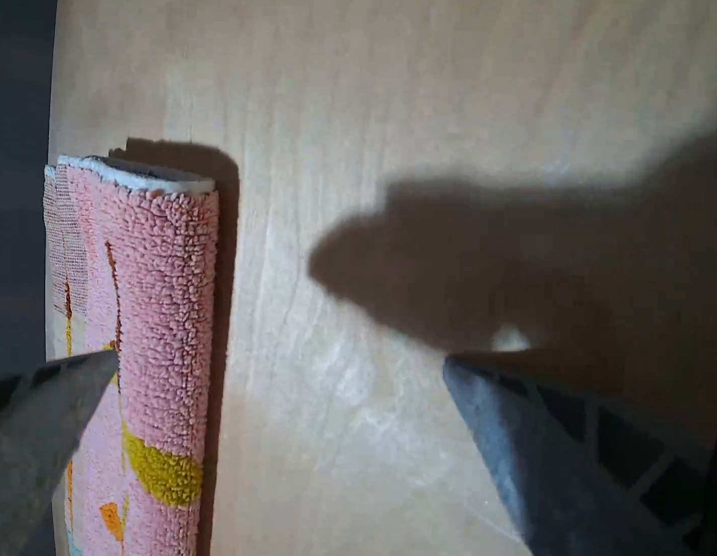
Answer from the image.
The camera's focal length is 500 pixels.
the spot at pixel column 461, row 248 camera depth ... 12.2 cm
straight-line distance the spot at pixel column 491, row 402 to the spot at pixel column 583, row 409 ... 1.9 cm
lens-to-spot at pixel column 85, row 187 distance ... 20.9 cm
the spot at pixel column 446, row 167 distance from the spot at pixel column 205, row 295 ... 10.6 cm
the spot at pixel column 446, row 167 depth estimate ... 12.2 cm
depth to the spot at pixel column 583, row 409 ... 8.3 cm
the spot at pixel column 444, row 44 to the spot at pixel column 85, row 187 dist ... 17.5 cm
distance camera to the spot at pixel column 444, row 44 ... 11.8 cm
